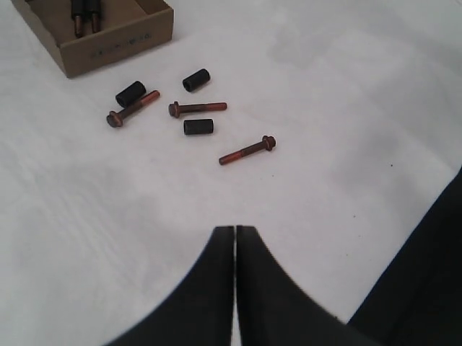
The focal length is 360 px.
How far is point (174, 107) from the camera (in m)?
0.423
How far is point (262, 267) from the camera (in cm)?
8.8
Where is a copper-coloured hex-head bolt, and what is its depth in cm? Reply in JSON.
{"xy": [175, 109], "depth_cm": 42.3}
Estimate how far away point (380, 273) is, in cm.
38.3
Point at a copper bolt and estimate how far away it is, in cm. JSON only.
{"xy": [116, 118], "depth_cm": 40.1}
